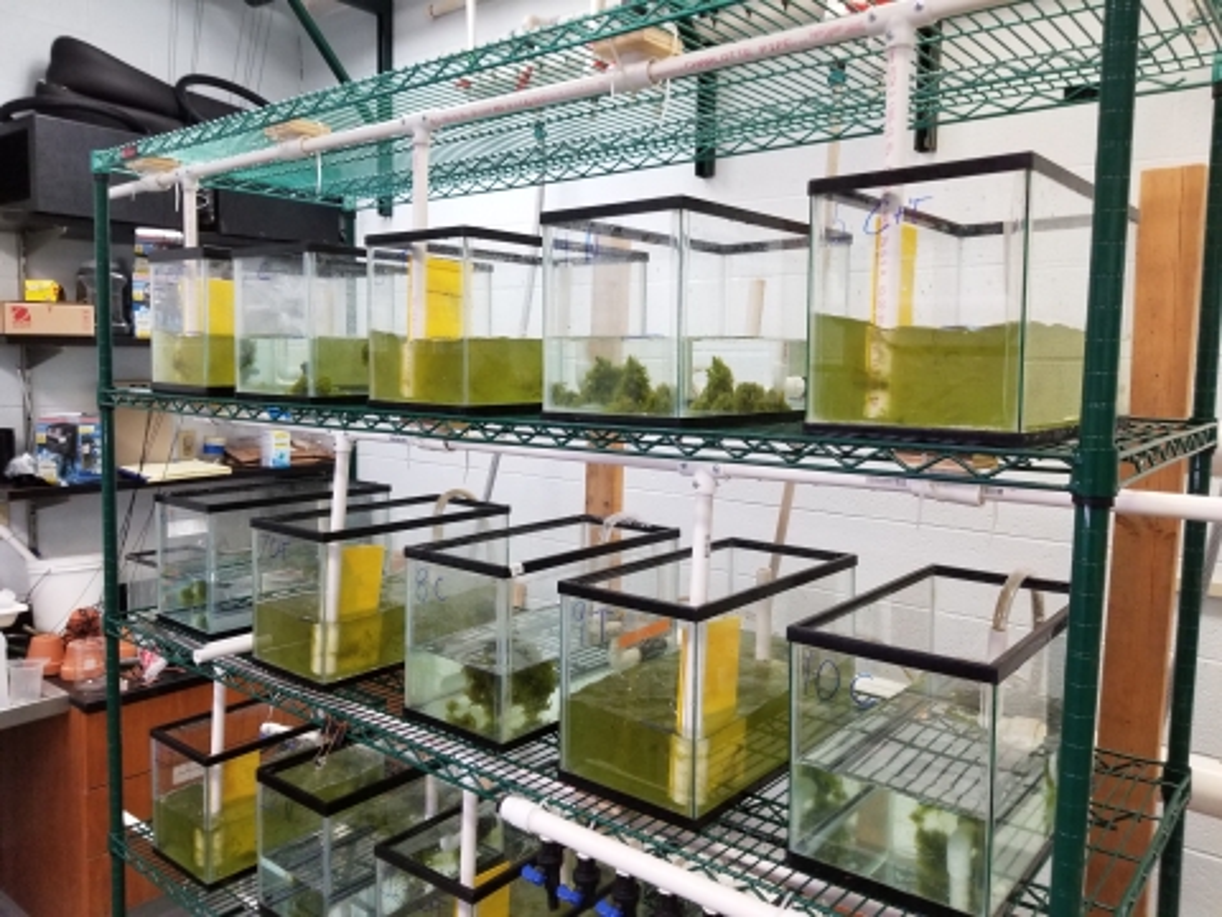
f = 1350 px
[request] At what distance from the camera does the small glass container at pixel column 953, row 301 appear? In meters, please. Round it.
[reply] around 1.8 m
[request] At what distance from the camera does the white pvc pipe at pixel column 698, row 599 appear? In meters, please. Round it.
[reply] around 2.0 m
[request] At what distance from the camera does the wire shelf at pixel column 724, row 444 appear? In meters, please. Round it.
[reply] around 1.9 m
